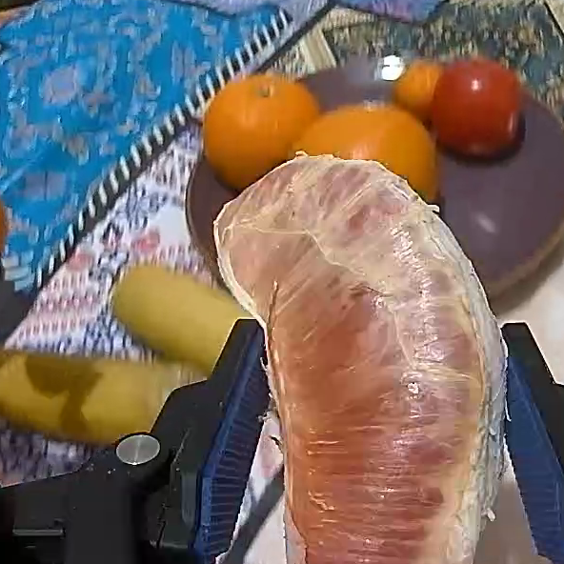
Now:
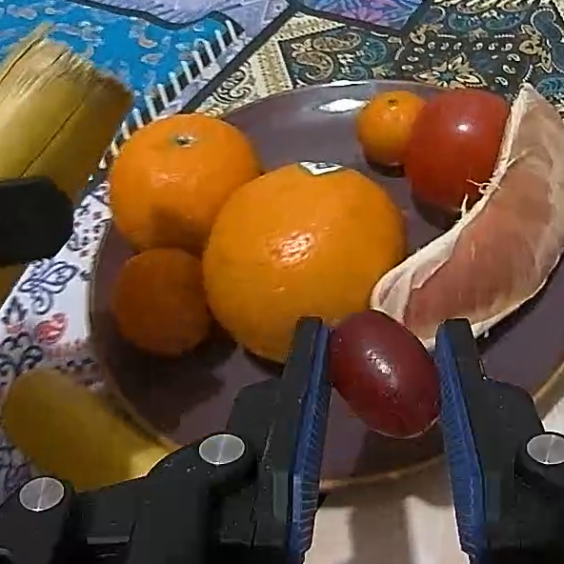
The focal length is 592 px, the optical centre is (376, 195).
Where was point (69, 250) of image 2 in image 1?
[157, 183]
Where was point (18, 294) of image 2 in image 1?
[114, 220]
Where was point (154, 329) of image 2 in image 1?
hidden
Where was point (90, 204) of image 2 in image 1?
[174, 150]
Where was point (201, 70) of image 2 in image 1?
[260, 50]
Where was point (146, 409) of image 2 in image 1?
hidden
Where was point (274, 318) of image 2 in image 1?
hidden
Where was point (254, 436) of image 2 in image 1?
on the gripper
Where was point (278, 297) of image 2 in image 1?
hidden
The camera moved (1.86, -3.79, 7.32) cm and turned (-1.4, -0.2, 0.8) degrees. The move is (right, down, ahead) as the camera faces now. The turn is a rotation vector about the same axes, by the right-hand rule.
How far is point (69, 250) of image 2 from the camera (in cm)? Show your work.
Match in image 1: (157, 183)
Lens distortion: too large to triangulate
Depth by eye ≈ 24.1 cm
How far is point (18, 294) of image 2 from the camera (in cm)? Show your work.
Match in image 1: (114, 220)
Lens distortion: too large to triangulate
Depth by eye ≈ 22.6 cm
